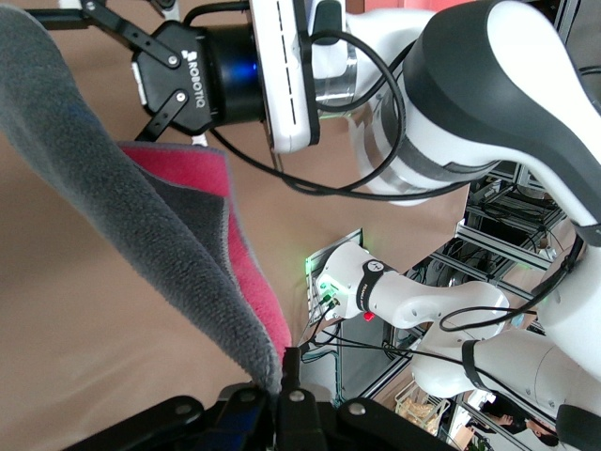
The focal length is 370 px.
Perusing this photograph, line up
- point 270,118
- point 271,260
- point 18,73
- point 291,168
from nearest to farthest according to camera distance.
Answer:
point 18,73, point 270,118, point 291,168, point 271,260

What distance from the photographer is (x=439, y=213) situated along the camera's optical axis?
4.143 ft

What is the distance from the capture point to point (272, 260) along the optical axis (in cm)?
80.1

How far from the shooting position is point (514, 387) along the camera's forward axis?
50.2 cm

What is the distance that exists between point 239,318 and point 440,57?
0.180 m

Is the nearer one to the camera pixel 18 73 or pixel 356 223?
pixel 18 73

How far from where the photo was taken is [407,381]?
1581 mm

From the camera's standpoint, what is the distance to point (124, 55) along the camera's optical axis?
475 mm

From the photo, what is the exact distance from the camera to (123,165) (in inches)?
5.32

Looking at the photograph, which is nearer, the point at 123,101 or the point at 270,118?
the point at 270,118

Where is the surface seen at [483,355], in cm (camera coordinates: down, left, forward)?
(19.5, -27.8, 55.9)

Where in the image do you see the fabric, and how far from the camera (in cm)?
[141, 216], 13.0 cm

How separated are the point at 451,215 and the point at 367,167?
1148 millimetres

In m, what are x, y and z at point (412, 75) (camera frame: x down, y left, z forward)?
(-0.094, -0.067, 0.221)

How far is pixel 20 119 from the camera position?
0.445 ft

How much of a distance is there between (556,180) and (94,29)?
51.7cm

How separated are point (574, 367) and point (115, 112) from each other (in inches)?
26.30

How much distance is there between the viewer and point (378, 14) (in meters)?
0.254
